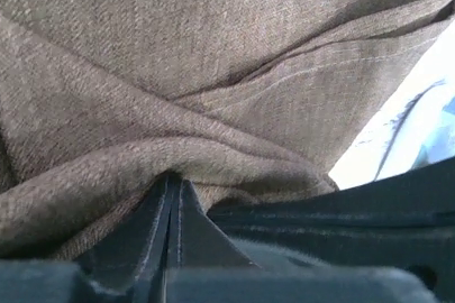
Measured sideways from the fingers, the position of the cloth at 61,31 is 24 millimetres to the left.
